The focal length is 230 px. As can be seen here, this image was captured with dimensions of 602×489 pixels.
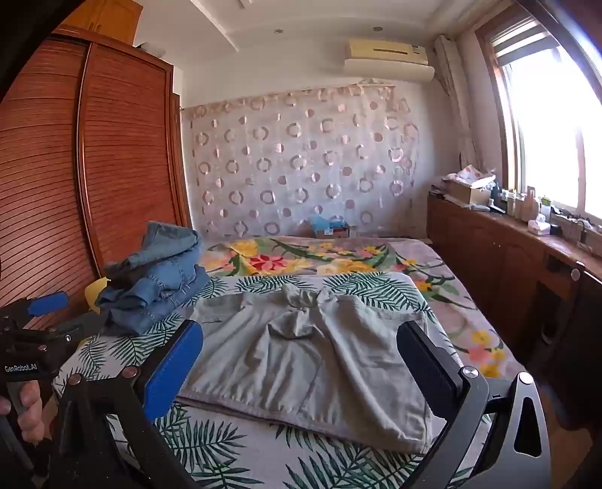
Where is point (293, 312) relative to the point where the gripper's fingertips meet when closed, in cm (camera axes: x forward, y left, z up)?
(18.6, 0.6, -3.6)

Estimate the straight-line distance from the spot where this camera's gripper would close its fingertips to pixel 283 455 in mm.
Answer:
112

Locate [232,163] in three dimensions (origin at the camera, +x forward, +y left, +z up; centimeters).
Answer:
(207.5, 63.0, 92.2)

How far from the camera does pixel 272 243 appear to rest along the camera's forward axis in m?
1.474

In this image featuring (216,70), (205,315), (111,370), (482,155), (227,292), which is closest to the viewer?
(111,370)

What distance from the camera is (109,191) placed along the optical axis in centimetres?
82.3

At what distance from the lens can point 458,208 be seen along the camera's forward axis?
4.614ft

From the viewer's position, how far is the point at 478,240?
1.181 meters

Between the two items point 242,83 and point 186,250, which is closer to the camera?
point 186,250

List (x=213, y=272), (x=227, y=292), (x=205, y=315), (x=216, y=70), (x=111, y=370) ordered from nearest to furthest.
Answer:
(x=111, y=370), (x=205, y=315), (x=227, y=292), (x=213, y=272), (x=216, y=70)

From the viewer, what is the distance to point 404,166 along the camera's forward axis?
1824 mm

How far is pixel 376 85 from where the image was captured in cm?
161.5

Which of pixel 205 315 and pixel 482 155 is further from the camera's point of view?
pixel 482 155

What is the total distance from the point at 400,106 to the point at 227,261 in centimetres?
197.2

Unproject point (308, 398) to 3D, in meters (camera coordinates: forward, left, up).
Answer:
(0.184, -0.010, -0.126)

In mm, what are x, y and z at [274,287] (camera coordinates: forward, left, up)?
(402, 40, -49)

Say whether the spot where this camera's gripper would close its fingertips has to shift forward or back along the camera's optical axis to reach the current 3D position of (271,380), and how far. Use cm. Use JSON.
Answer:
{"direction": "forward", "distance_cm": 8.1}

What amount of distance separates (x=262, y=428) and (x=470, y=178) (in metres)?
1.976

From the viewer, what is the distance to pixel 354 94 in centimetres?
169.6

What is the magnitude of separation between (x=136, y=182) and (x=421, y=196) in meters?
2.217

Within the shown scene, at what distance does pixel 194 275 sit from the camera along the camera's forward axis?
0.359m

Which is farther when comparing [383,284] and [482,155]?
[482,155]

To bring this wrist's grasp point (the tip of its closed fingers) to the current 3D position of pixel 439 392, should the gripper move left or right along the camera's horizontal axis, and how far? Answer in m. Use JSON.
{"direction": "right", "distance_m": 0.050}

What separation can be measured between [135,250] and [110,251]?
0.587 feet

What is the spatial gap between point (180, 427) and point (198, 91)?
276.5 cm

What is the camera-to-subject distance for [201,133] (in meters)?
2.000

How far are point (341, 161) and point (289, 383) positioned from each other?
2036 mm
